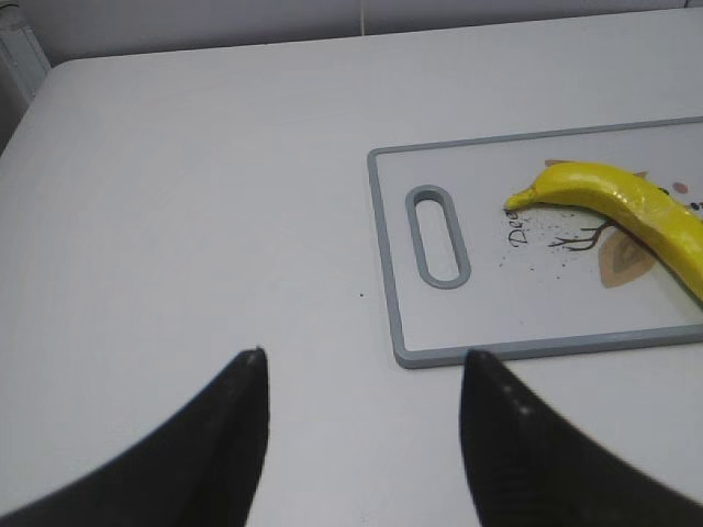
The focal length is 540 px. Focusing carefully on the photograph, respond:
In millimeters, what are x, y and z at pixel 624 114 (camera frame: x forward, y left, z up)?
(522, -259, 128)

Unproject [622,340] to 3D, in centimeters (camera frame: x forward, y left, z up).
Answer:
(36.9, -18.2, -6.3)

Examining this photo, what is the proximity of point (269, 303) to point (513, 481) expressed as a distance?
0.342 m

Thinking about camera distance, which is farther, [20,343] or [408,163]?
[408,163]

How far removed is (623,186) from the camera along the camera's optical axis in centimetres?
41.7

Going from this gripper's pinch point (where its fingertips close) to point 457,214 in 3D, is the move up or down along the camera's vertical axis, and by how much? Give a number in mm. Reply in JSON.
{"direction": "up", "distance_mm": 60}

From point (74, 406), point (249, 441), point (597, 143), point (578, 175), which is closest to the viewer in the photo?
point (249, 441)

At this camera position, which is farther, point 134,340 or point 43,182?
point 43,182

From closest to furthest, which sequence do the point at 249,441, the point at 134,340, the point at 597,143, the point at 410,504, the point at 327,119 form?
the point at 249,441, the point at 410,504, the point at 134,340, the point at 597,143, the point at 327,119

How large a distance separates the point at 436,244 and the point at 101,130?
0.380 m

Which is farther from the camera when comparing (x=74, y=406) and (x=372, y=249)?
(x=372, y=249)

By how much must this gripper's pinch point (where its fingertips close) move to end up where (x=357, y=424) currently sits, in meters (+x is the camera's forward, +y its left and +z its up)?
(0.231, 0.000, -0.082)

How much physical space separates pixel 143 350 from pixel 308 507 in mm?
168

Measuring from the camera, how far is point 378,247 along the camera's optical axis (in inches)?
17.41

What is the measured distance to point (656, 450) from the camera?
32.7 cm

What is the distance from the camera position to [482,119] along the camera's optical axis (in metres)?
0.535

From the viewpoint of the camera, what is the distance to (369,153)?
1.673 ft

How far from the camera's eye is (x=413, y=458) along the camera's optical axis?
334 millimetres

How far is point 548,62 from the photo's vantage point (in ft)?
1.928

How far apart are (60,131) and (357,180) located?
13.01 inches

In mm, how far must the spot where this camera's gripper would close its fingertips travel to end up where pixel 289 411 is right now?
255

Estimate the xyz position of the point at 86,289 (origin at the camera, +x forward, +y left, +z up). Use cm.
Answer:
(43.8, 21.6, -3.4)

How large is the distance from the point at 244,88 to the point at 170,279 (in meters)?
0.262

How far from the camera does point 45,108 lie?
0.607 m

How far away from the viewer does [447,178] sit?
18.97 inches

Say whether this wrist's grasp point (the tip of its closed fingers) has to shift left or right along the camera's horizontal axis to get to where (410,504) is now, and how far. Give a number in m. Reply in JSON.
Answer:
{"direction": "right", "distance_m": 0.031}

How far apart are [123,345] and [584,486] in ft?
1.278
